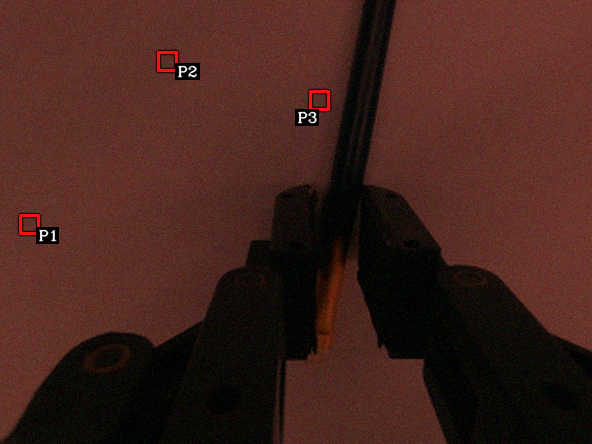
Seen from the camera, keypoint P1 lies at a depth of 10.5 centimetres.
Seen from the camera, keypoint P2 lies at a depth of 9.4 centimetres.
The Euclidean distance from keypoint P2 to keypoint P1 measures 5.5 centimetres.
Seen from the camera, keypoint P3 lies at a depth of 9.9 centimetres.
